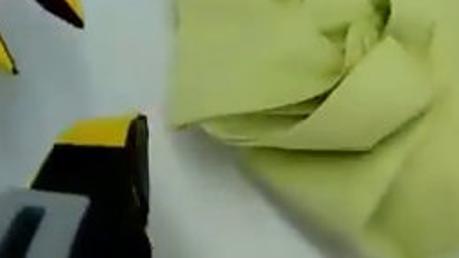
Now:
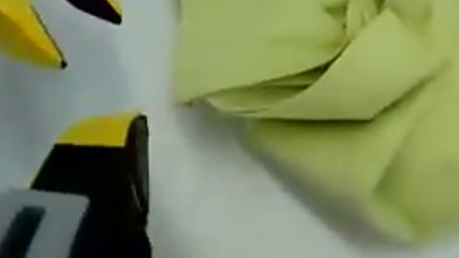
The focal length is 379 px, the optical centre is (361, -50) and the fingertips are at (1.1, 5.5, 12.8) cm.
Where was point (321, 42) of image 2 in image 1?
[320, 69]
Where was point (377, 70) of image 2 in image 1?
[376, 99]
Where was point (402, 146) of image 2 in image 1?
[399, 176]
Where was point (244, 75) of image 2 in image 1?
[241, 103]
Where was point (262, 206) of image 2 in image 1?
[258, 233]
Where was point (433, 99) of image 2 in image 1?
[431, 129]
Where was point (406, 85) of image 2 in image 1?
[404, 115]
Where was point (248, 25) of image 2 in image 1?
[246, 49]
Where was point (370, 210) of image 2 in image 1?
[363, 242]
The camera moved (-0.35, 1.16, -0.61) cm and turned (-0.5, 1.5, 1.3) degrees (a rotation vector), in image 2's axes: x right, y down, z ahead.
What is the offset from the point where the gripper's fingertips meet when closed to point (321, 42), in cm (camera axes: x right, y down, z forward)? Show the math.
Same point in image 1: (320, 69)
Lens distortion: too large to triangulate
Depth by eye ≈ 19.2 cm
Right of the camera ≈ -2.1 cm
Down from the camera ≈ 4.8 cm
From the fingertips = (right, down, depth) - fingertips = (-2.1, 4.8, 19.2) - (1.1, 5.5, 12.8) = (-3.2, -0.7, 6.4) cm
Between the fingers? no
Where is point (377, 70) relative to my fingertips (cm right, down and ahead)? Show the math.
Same point in image 1: (376, 99)
Lens distortion: too large to triangulate
Depth by eye ≈ 17.0 cm
Right of the camera ≈ 0.7 cm
Down from the camera ≈ 5.6 cm
From the fingertips = (right, down, depth) - fingertips = (0.7, 5.6, 17.0) - (1.1, 5.5, 12.8) = (-0.4, 0.1, 4.2) cm
Between the fingers? no
